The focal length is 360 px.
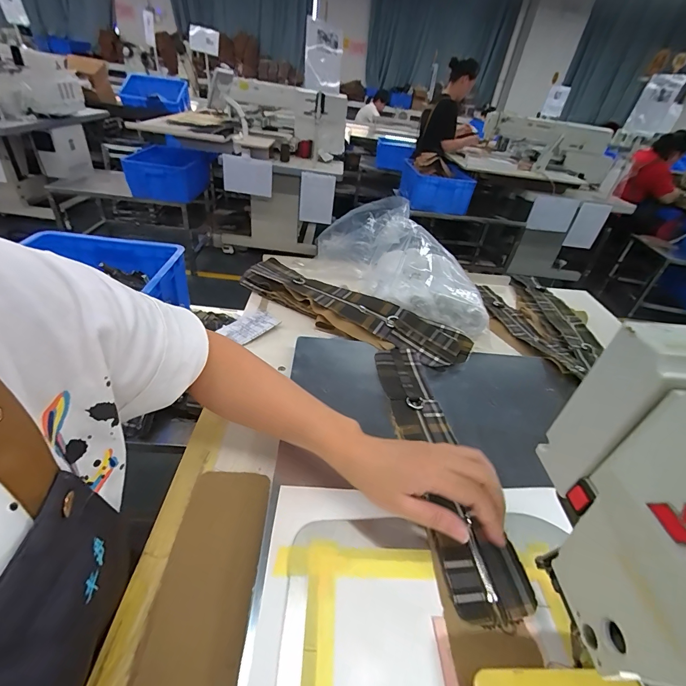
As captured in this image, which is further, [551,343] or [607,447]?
[551,343]

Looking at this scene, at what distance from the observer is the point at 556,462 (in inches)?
10.51

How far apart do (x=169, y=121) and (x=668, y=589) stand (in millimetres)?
2687

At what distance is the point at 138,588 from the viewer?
30.8 cm

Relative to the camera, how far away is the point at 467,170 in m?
2.083

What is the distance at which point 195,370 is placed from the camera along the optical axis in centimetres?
35.7

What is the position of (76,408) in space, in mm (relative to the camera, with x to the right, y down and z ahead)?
(-196, 48, 262)

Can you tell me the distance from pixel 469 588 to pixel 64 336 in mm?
380

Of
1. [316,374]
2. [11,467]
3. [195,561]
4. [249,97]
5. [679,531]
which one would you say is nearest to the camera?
[679,531]

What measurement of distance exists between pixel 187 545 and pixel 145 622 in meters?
0.062

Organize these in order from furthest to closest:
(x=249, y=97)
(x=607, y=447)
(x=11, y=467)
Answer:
(x=249, y=97), (x=607, y=447), (x=11, y=467)

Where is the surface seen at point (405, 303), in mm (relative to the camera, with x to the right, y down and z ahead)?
(111, -69, 625)

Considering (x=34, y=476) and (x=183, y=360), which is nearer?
(x=34, y=476)

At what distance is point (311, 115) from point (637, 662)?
2.563 metres

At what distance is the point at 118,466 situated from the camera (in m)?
0.302

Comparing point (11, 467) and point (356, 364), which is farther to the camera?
point (356, 364)

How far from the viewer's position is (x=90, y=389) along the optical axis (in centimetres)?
26.3

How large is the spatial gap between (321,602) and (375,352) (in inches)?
13.78

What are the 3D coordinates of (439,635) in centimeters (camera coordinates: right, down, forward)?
(7.7, 23.5, 28.5)

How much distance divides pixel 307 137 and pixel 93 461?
93.26 inches

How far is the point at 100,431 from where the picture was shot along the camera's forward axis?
28.0 centimetres

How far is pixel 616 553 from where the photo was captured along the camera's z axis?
0.210m

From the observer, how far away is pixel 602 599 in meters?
0.216
